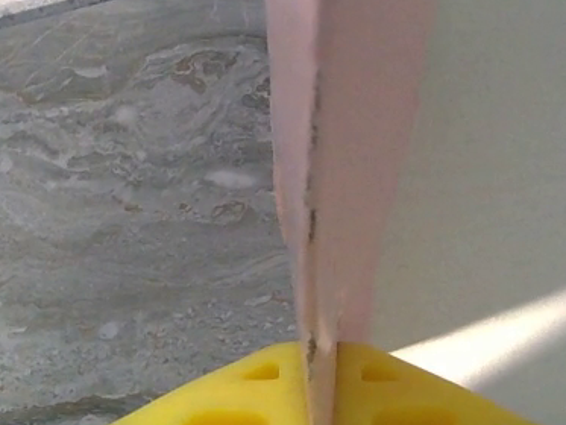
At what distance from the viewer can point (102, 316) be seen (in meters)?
0.34

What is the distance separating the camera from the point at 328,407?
0.234 ft

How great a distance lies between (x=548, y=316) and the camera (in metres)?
0.12

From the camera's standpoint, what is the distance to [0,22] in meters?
0.56

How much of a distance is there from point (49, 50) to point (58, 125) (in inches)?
4.05

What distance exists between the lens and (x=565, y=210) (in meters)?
0.10

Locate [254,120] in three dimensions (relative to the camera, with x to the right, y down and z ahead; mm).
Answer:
(-20, -63, 407)

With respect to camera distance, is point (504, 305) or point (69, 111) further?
point (69, 111)

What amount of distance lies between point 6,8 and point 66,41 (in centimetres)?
10.3

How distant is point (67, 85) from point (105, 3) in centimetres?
11.2

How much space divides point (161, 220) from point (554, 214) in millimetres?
291

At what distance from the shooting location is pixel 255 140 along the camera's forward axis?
0.40 m

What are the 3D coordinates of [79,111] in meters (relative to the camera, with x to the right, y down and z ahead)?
(-0.152, -0.076, 0.448)

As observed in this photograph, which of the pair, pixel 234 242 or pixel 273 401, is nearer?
pixel 273 401

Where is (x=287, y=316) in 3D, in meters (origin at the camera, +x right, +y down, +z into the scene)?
(0.003, 0.053, 0.315)

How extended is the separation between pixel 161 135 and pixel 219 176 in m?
0.06

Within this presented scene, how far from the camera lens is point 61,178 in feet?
1.34

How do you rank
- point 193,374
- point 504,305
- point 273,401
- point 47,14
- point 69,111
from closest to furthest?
point 273,401
point 504,305
point 193,374
point 69,111
point 47,14

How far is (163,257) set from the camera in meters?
0.35

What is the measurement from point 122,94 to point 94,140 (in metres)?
0.05

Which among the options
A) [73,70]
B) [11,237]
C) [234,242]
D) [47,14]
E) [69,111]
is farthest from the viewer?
[47,14]

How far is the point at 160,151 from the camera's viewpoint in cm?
40.6
